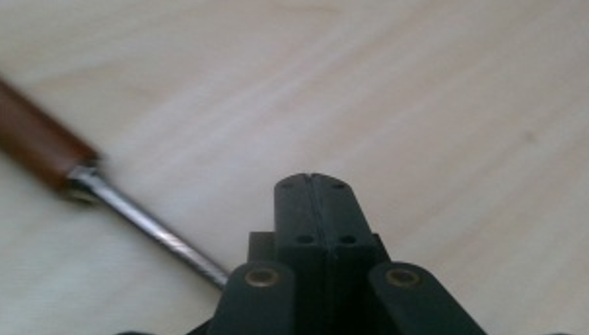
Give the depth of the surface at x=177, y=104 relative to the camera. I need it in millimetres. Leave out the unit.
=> 142
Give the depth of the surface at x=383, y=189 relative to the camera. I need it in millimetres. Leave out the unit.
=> 152
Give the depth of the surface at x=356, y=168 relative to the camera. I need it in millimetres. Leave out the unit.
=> 152
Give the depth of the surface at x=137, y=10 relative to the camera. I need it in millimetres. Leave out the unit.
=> 150
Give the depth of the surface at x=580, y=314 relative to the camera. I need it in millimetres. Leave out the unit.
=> 156
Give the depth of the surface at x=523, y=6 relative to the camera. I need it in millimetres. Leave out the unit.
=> 205
